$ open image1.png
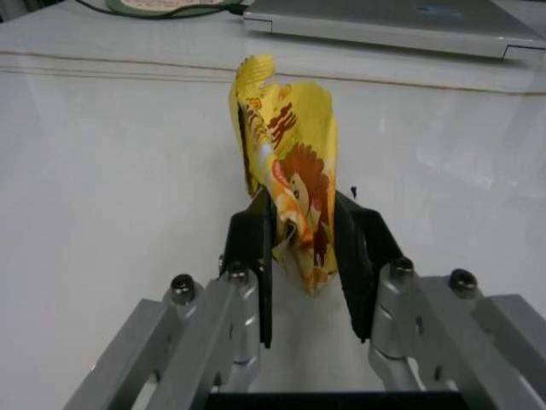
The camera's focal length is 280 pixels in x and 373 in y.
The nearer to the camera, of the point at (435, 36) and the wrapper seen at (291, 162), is the wrapper seen at (291, 162).
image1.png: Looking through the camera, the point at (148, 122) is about 20 cm away.
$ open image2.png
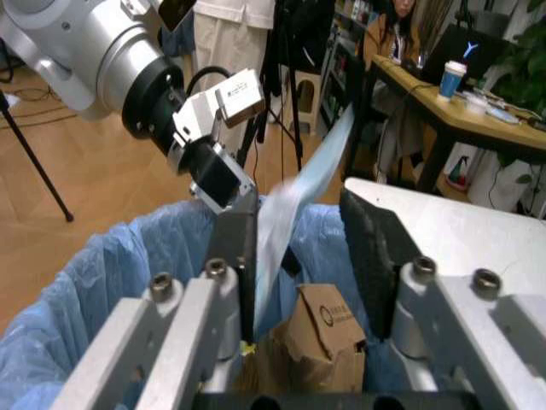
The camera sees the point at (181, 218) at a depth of 24 cm.
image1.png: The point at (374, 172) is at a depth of 17 cm.
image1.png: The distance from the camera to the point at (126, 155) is 18 cm.
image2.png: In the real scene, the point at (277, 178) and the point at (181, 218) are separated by 175 cm, point to point.
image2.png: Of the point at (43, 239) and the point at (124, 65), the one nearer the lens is the point at (124, 65).
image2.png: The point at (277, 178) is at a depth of 198 cm.
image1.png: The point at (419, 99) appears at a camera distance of 22 cm.
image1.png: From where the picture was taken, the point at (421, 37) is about 27 cm away.
